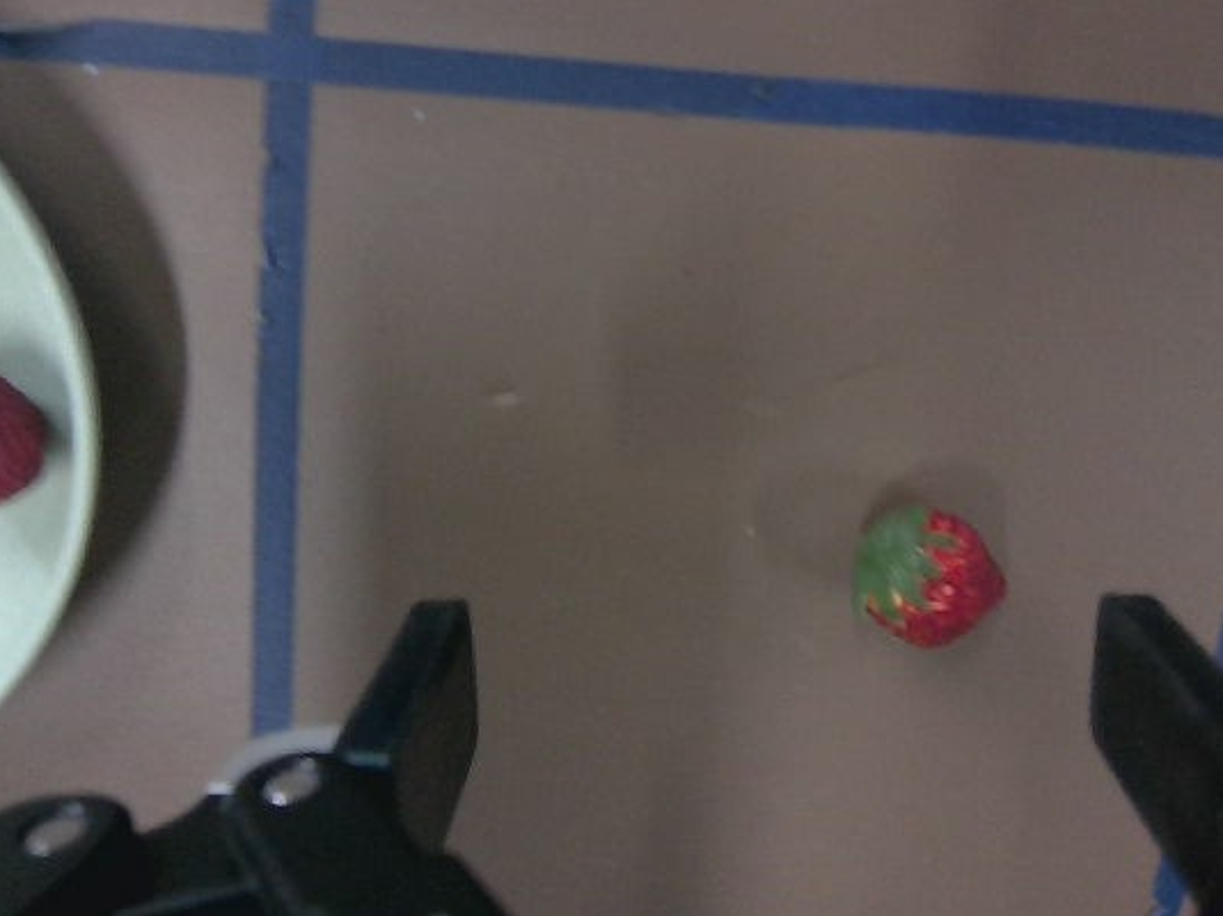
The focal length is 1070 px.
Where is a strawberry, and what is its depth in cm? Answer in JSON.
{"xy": [926, 578], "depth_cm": 23.9}
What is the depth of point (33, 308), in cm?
21.7
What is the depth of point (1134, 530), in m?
0.262
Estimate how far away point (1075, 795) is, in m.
0.280
